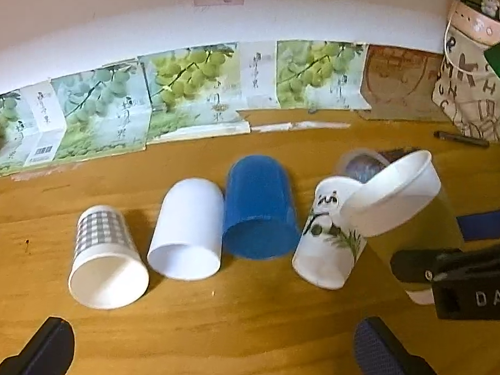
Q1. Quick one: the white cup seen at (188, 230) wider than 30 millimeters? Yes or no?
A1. Yes

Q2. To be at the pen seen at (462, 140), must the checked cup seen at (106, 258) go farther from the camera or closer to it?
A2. Farther

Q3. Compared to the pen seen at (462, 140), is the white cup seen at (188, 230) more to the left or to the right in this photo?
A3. Left

